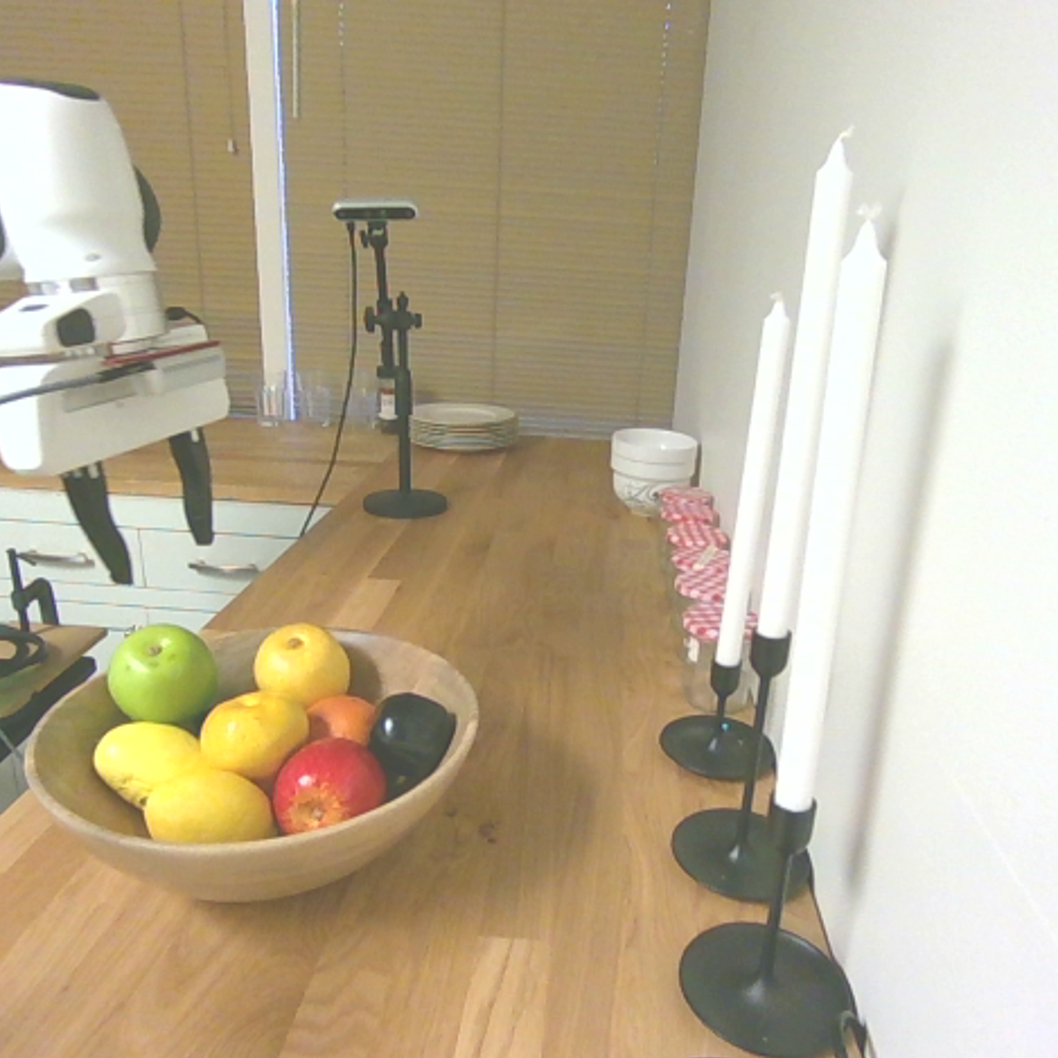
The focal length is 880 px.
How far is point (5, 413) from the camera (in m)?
0.581
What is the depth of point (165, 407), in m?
0.686
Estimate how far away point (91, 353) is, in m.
0.608
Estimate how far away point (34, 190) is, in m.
0.580
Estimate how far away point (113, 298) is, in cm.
61.1
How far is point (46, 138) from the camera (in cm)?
57.2
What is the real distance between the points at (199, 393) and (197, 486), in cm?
7.6
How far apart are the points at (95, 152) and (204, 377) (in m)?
0.185
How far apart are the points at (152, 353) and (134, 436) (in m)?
0.064
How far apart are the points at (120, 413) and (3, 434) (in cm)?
8.0
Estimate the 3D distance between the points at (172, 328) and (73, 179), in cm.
14.3
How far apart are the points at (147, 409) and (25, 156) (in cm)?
18.2
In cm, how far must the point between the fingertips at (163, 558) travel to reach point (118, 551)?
5.7
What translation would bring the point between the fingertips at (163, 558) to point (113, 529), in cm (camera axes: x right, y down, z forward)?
-1.1, -2.3, -6.0
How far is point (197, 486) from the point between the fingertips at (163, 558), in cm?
6.5
